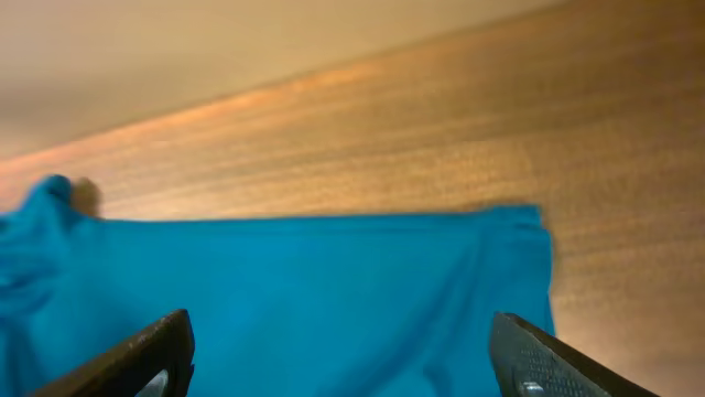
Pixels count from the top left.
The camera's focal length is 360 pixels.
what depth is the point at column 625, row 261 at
~0.283 meters
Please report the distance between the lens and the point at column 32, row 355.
~0.349 meters
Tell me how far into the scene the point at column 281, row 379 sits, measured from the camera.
~0.301 meters
